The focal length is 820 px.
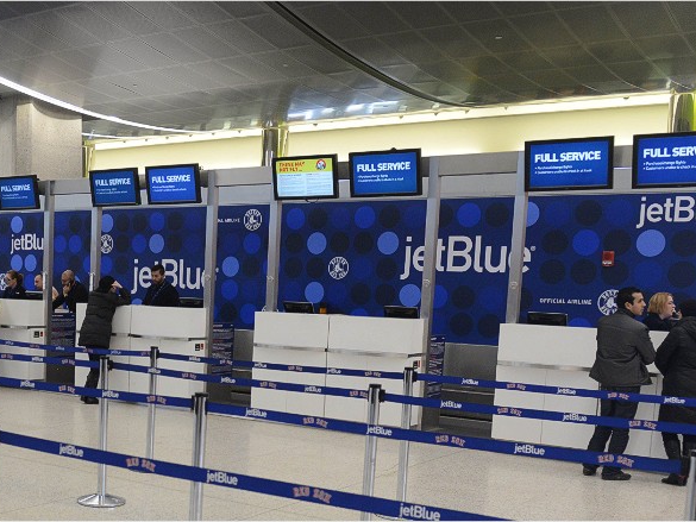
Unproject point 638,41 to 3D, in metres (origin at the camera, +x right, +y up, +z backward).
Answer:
(4.13, 3.13, -11.43)

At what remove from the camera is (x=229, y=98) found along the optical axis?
16.0m

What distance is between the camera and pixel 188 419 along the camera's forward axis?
30.1ft

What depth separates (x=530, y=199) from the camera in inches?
383

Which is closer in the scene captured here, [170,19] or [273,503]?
[273,503]

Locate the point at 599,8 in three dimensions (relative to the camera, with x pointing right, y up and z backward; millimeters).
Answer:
(3195, 3212, -10247)

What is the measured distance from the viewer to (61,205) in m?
13.4

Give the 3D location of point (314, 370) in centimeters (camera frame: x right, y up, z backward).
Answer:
(-31, -102, -766)

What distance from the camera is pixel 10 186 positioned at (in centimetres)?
1231

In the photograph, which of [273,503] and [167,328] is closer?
[273,503]

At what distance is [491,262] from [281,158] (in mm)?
2877

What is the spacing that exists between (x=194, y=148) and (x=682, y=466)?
829 inches

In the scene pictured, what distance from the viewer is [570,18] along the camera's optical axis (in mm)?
10651

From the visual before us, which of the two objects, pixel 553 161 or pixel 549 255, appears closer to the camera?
pixel 553 161

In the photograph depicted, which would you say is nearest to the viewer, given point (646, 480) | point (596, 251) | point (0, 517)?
point (0, 517)

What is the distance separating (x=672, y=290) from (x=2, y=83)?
12.2 m

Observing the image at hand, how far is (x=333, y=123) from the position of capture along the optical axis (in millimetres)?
19747

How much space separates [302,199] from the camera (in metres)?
9.38

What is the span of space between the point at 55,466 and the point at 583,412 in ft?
15.0

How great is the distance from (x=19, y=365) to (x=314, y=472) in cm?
676

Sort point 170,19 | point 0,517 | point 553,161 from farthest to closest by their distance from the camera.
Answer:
point 170,19 → point 553,161 → point 0,517

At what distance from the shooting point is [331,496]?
312 centimetres

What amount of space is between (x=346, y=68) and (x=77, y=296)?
5.67 metres
